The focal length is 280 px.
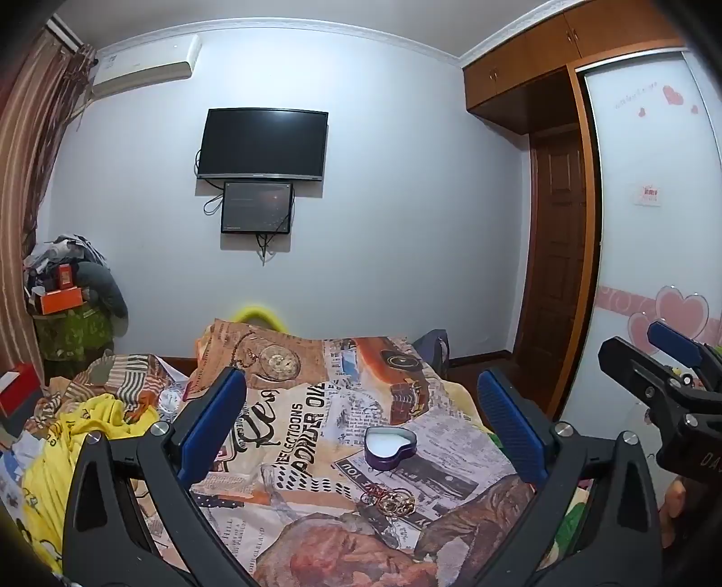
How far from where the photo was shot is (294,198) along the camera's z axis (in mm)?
1505

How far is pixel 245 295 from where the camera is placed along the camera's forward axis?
5.009 ft

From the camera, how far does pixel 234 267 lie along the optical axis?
1.478 meters

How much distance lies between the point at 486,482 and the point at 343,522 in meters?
0.240

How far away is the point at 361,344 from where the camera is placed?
104.2 centimetres

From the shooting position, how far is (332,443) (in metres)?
0.470

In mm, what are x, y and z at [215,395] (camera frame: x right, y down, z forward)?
(-53, 38, 87)

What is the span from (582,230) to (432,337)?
4.416ft

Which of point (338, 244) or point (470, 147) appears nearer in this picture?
point (338, 244)

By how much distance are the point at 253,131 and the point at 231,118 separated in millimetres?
168

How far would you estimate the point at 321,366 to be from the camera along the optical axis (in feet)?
2.831

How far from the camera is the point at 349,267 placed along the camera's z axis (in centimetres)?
168.1

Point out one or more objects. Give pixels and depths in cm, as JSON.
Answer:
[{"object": "bedspread", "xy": [289, 407], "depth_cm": 54.9}, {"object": "heart tin", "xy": [391, 447], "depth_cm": 44.7}]

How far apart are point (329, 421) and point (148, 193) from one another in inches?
64.21

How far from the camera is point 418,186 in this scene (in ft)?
5.612

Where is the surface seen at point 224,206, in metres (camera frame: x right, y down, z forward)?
(-0.745, -0.463, 1.326)

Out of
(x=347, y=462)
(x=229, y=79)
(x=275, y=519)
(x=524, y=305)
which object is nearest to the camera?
(x=275, y=519)
